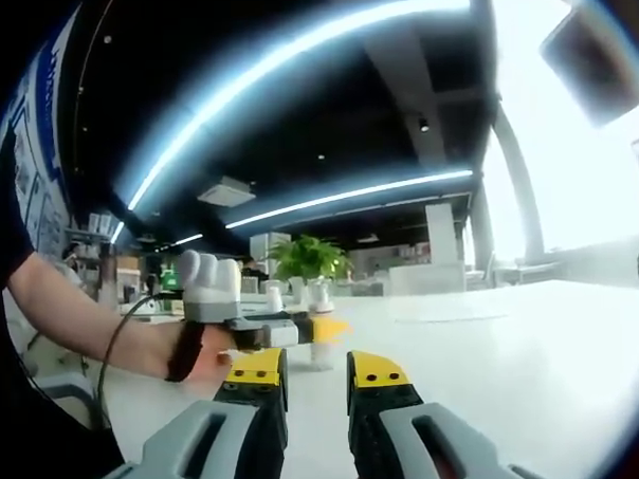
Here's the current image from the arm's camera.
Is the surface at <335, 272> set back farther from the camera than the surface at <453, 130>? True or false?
False.

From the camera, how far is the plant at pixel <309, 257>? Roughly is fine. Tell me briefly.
Estimated at 0.96 meters.

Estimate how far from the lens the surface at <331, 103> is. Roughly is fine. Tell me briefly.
Close to 2.29 meters.

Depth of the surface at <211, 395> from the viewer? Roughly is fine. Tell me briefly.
That's 0.17 meters.

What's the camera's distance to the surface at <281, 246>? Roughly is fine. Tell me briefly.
I'd estimate 1.01 meters.

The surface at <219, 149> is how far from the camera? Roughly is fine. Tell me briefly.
I'd estimate 2.93 meters.

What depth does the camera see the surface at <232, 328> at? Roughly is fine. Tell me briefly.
It's roughly 0.21 meters from the lens.

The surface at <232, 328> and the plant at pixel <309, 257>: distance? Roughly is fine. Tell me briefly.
I get 0.76 meters.

